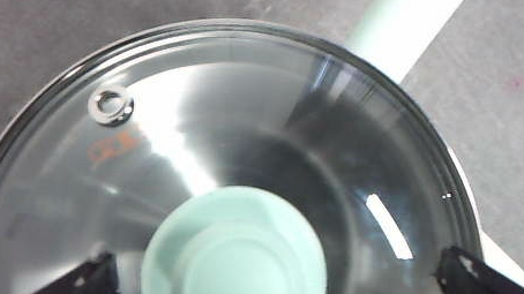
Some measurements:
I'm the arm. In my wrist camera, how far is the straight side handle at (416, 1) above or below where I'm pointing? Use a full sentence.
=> In gripper coordinates, the vertical delta from the gripper's pointing axis to the straight side handle at (416, 1) is 5.0 cm up.
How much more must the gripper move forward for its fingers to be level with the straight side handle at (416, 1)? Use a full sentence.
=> The along-axis distance from the fingertips to the straight side handle at (416, 1) works out to 10.3 cm.
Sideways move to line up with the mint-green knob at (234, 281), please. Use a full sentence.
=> The lateral shift required before the jaws line up with the mint-green knob at (234, 281) is 1.1 cm to the left.
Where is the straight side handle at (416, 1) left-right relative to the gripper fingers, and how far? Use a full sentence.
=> Taken left-right from the claw, the straight side handle at (416, 1) is located 5.1 cm to the right.
